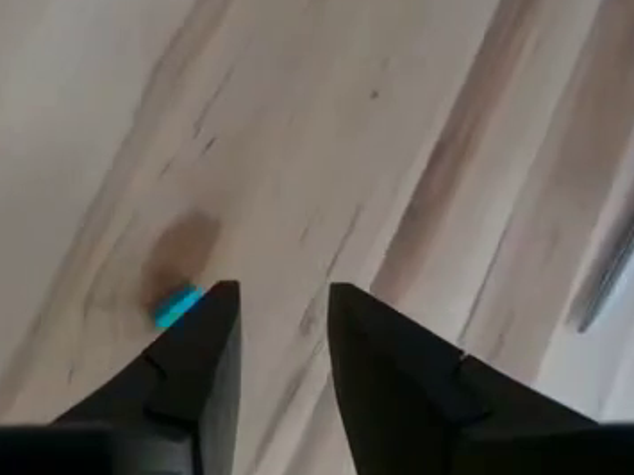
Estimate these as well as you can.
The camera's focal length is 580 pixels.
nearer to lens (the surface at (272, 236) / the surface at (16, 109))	the surface at (16, 109)
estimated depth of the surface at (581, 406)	26.0 cm
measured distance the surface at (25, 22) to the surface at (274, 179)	8.5 cm
